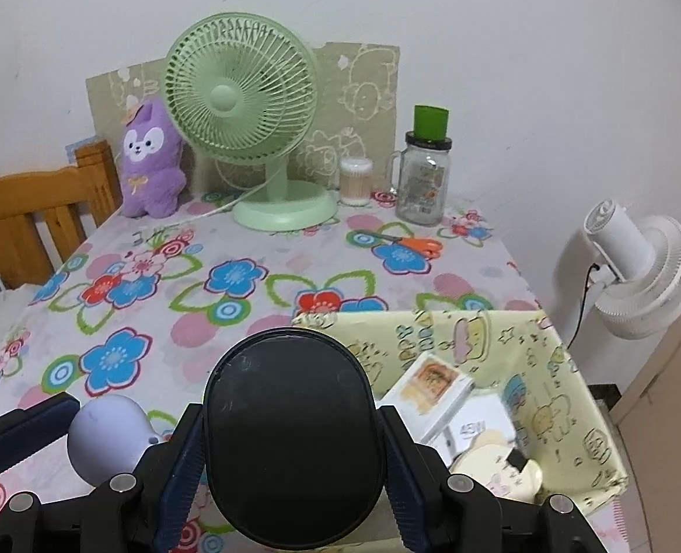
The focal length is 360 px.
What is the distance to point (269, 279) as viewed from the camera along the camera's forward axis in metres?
0.432

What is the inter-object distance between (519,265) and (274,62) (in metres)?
0.673

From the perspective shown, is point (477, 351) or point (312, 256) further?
point (312, 256)

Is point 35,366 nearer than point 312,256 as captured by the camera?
Yes

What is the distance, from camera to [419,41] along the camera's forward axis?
0.520 m

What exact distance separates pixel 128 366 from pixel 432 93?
626mm

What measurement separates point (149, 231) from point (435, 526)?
0.598 metres

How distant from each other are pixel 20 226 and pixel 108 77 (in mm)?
460

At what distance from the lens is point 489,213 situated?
70.4 centimetres

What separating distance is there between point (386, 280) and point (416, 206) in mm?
169

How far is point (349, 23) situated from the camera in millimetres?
503

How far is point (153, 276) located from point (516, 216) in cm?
69.6

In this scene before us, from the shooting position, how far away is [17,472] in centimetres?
18.6

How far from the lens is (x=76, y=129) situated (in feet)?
1.850

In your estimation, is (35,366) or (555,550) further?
(35,366)

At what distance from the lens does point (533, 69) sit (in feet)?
1.729

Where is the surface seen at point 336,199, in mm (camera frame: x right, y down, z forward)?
(-4, -136, 631)

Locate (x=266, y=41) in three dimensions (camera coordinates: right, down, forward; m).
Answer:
(-0.074, -0.277, 0.349)

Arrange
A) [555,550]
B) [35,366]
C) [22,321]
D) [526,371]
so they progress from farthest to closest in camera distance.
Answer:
[22,321] > [35,366] > [526,371] > [555,550]

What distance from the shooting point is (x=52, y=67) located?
47.1 centimetres

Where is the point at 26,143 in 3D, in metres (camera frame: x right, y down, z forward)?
(-0.700, -0.346, 0.554)

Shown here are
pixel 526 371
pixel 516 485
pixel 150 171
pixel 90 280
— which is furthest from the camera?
pixel 150 171

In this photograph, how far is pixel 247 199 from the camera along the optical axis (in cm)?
57.6
